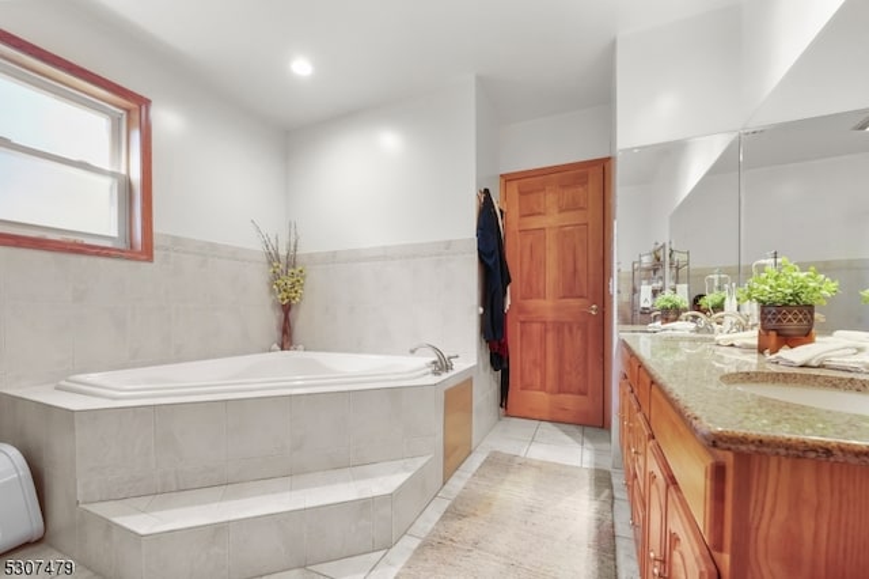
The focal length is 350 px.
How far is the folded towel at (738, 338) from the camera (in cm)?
128.7
